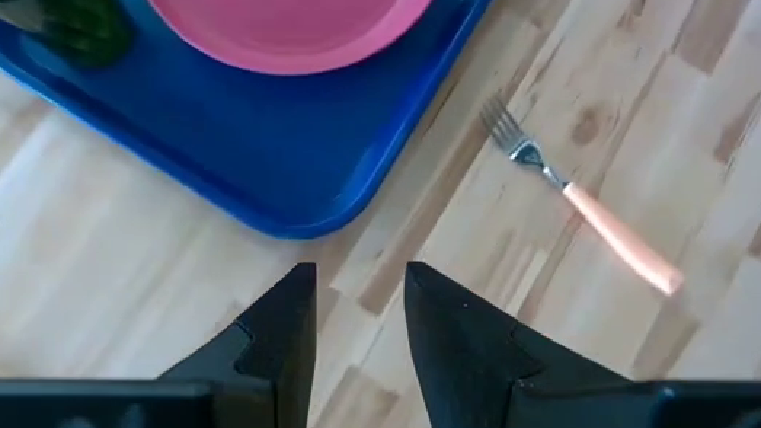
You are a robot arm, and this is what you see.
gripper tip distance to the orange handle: 35.8 cm
